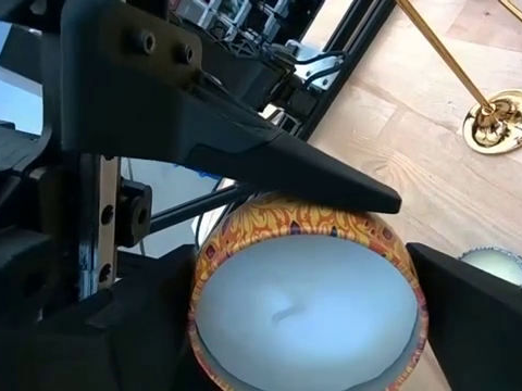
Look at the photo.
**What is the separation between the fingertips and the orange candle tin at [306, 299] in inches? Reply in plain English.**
0.8 inches.

